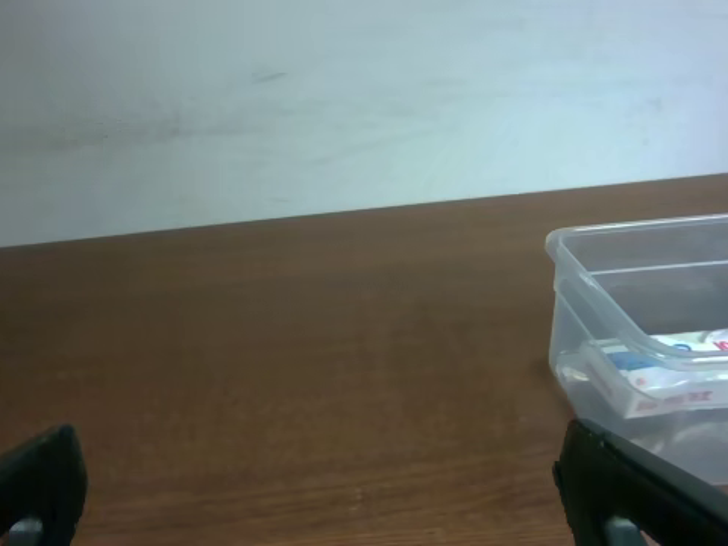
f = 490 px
Can you tell if point (454,103) is more than 100 cm away from the camera?
A: No
B: Yes
A
Tell me which of point (449,284) and the box located at (704,372) sits nearer to the lens.
A: the box located at (704,372)
B: point (449,284)
A
For point (119,298) and point (669,357), whose distance to the camera is larger?
A: point (119,298)
B: point (669,357)
A
Which is nearest the camera out of point (251,358) and point (47,81)?
A: point (251,358)
B: point (47,81)
A
